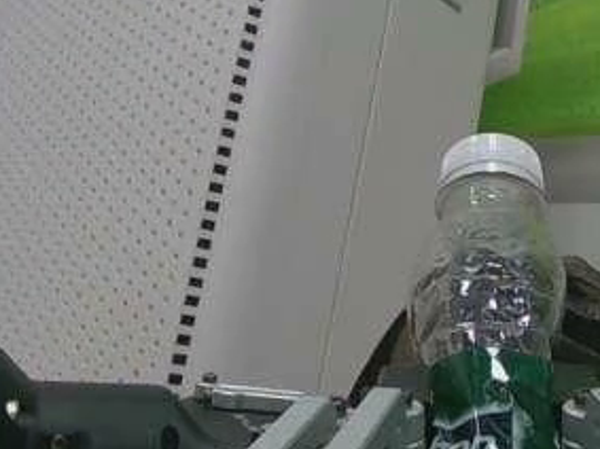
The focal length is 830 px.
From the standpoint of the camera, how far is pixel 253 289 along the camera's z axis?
0.620 meters

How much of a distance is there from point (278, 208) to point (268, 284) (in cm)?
5.7

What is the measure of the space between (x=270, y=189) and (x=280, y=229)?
1.23 inches

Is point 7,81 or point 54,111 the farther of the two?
point 7,81

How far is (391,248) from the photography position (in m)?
0.725

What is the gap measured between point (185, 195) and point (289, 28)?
0.148m

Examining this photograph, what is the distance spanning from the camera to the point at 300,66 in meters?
0.642

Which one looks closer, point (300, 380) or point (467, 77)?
point (300, 380)

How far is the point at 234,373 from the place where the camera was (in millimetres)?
608

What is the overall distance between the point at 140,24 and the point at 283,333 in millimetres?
304

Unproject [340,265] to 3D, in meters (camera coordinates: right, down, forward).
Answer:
(0.034, 0.033, 0.680)

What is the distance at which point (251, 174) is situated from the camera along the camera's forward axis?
62.3cm

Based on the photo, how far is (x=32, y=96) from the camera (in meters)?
0.862

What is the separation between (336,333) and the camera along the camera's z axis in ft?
2.228

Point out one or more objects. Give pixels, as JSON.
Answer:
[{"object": "bottle", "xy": [484, 297]}]

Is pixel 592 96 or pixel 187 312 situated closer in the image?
pixel 187 312

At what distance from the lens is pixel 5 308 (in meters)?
0.797

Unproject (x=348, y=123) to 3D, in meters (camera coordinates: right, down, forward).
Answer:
(0.041, -0.082, 0.681)
